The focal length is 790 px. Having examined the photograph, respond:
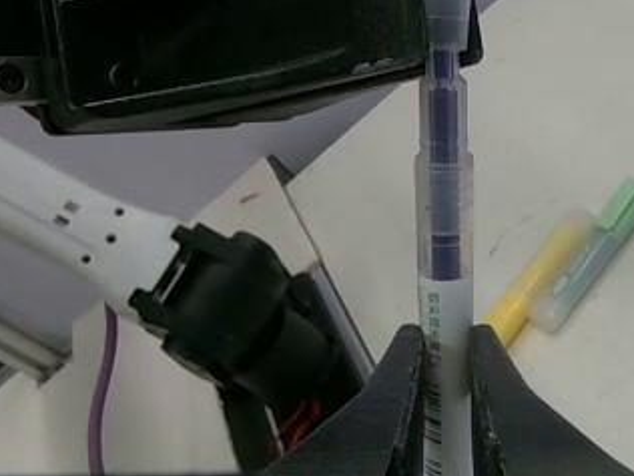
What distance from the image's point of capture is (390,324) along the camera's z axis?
0.581 metres

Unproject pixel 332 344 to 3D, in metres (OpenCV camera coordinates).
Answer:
(0.012, 0.076, 0.576)

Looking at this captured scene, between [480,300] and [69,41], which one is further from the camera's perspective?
[480,300]

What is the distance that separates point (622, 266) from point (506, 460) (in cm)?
42.8

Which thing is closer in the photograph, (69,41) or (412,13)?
(412,13)

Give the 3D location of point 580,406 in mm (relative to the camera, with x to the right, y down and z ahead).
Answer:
(151, 97, 437)

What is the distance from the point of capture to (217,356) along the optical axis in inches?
20.06

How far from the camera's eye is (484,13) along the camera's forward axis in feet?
2.426

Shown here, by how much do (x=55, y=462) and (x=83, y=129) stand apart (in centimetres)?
64.3

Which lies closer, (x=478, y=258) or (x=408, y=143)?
(x=478, y=258)

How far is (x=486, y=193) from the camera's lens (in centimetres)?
59.1

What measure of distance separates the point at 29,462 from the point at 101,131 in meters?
0.677

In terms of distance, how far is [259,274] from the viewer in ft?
1.696

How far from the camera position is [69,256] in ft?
1.614

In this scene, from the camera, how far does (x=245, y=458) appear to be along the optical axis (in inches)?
23.23

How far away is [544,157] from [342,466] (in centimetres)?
52.6

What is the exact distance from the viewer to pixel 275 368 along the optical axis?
54.1 centimetres
